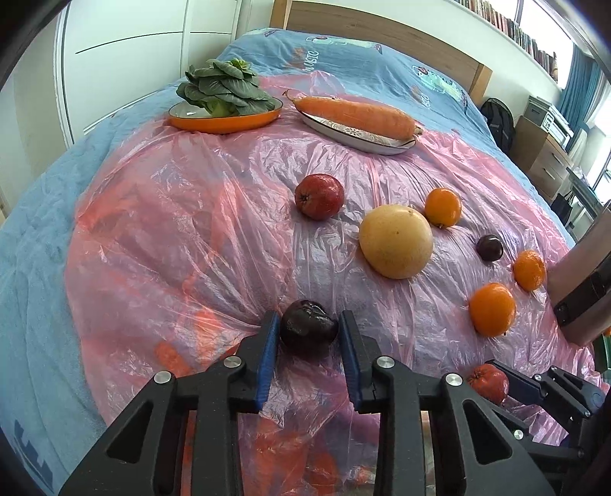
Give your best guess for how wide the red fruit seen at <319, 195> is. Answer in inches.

I'd estimate 1.3 inches.

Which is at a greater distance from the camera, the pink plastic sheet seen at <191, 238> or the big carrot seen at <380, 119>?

The big carrot is further.

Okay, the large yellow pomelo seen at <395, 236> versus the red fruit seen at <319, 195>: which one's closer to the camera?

The nearer one is the large yellow pomelo.

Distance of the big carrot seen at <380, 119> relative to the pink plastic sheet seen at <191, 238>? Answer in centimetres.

My estimate is 29.4 centimetres.

